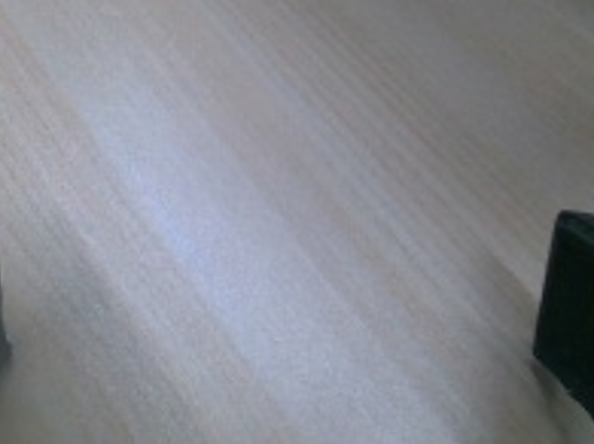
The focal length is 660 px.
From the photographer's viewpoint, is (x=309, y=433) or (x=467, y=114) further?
(x=467, y=114)

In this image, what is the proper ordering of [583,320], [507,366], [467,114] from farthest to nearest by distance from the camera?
[467,114] > [507,366] > [583,320]

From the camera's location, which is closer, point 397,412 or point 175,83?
point 397,412

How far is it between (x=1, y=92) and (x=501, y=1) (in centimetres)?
10.2

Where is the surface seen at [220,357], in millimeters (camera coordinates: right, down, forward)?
(-12, 21, 100)

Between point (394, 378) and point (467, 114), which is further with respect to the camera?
point (467, 114)

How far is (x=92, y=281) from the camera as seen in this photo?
0.104m

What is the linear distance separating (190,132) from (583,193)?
2.72 inches

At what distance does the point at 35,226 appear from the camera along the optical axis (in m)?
0.107

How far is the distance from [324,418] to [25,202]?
0.060 m

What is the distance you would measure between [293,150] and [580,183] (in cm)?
5.0

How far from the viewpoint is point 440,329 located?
0.106m

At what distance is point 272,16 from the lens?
13.4 centimetres

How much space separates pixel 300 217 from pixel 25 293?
0.047 m

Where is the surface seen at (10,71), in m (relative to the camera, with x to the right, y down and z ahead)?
(-0.055, -0.029, 0.121)

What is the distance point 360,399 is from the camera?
0.328 ft

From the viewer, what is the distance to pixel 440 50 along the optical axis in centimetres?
13.3

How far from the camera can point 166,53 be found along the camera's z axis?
0.127 meters

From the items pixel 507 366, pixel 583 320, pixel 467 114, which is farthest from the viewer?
pixel 467 114

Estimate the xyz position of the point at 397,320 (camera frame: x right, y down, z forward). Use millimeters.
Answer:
(15, 15, 106)

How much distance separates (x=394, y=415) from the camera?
0.326ft

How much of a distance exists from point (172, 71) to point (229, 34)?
0.57 inches

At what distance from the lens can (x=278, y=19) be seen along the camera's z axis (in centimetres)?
13.3
